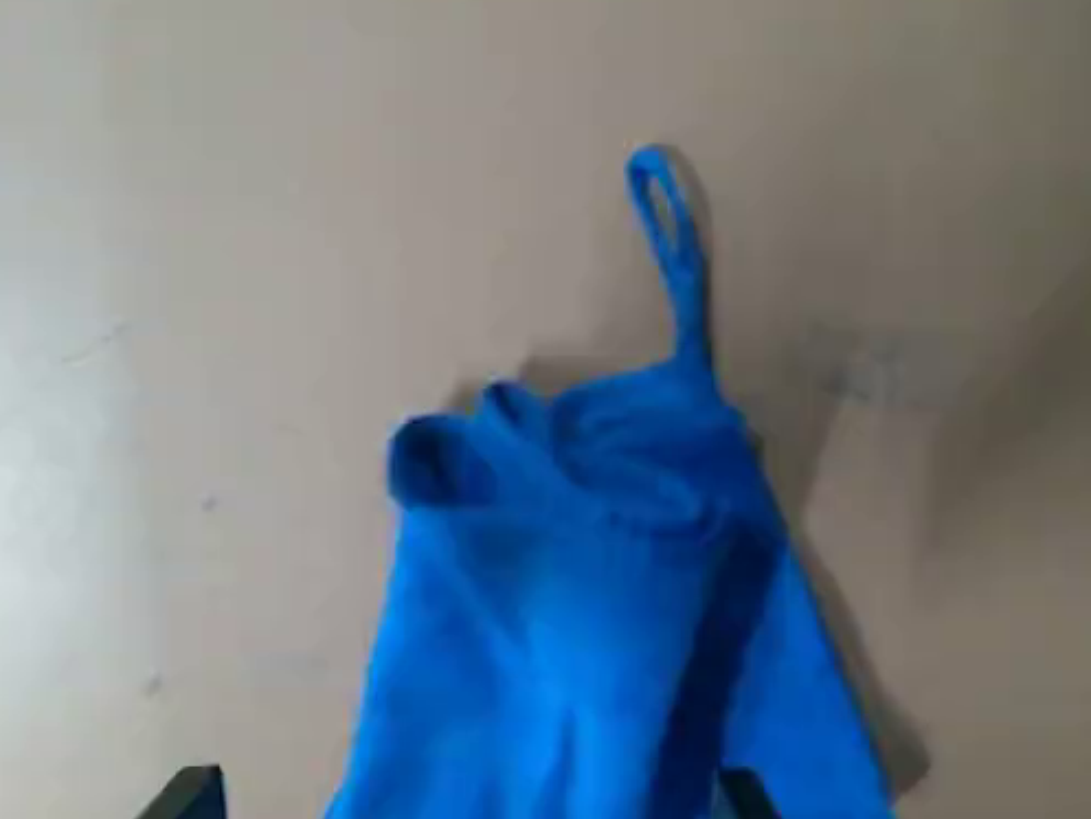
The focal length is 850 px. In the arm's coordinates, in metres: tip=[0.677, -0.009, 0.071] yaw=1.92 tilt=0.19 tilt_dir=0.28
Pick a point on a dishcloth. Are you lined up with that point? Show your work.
Dishcloth: pixel (582, 675)
Where the gripper would land: (488, 642)
Gap right in the image ~ 0.023 m
Gap up in the image ~ -0.005 m
Image right, in the arm's axes = (cos(yaw), sin(yaw)) = (cos(1.92), sin(1.92)) = (-0.342, 0.940)
Image up, in the arm's axes = (-sin(yaw), cos(yaw)) = (-0.940, -0.342)
Move = gap right * image right + gap up * image up = 0.023 * (-0.342, 0.940) + (-0.005) * (-0.940, -0.342) = (-0.003, 0.023) m
Goal = tip + move = (0.677, -0.009) + (-0.003, 0.023) = (0.674, 0.014) m
Length of the move = sqrt((-0.003)**2 + 0.023**2) = 0.023 m
Lined up (within 0.02 m)? 0.023 >= 0.02, so no
